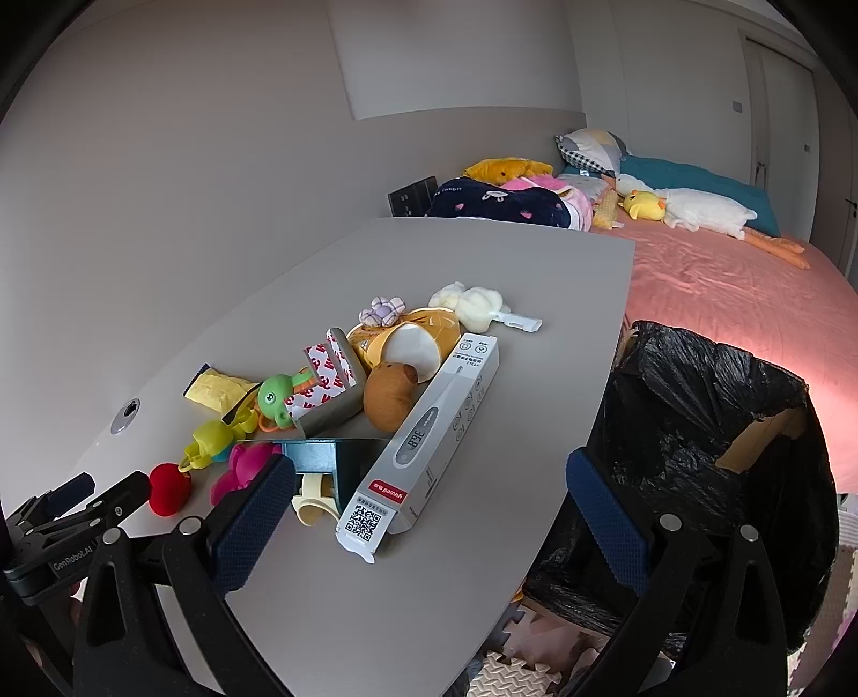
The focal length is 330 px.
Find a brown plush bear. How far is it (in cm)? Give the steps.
Location: (389, 400)
Edges: (385, 432), (392, 362)
Apparent size = sqrt((392 - 385)^2 + (432 - 362)^2) = 70 px
Actual size ≈ 4.5 cm
Distance = focal length * actual size / apparent size = 330 * 4.5 / 70 = 21.2 cm
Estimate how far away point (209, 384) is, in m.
0.269
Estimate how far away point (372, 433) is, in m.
0.222
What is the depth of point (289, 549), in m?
0.163
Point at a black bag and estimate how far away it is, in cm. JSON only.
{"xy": [680, 395], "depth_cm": 37.6}
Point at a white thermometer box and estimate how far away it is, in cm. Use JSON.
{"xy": [391, 497], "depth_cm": 15.8}
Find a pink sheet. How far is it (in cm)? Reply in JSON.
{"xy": [704, 281], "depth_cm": 74.8}
